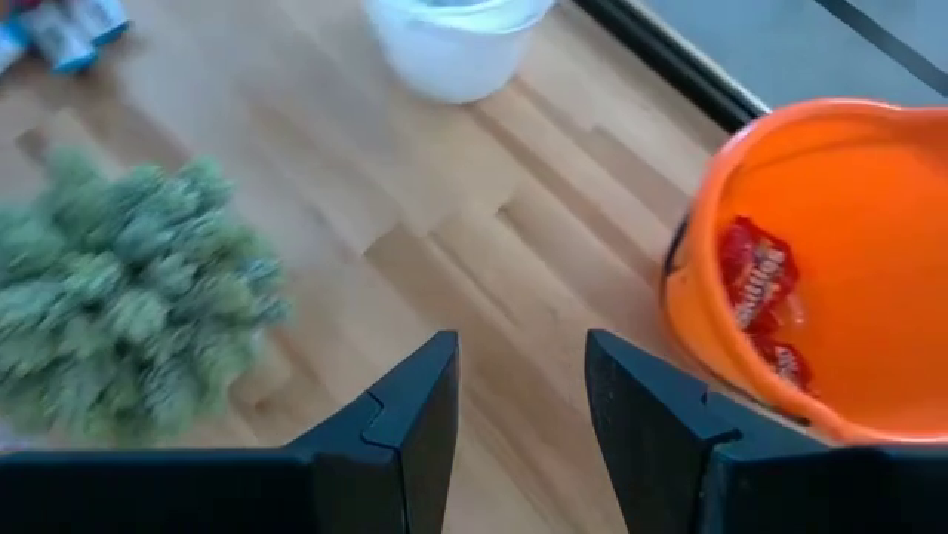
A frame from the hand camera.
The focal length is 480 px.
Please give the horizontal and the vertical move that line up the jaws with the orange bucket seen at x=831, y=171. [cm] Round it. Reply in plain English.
I'd say 19 cm right and 1 cm up.
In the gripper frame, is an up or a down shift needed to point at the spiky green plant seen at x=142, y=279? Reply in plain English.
You'd move down.
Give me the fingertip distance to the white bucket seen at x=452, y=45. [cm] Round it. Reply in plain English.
It's 24 cm.
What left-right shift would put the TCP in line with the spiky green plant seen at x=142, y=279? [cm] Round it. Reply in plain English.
17 cm left, roughly.
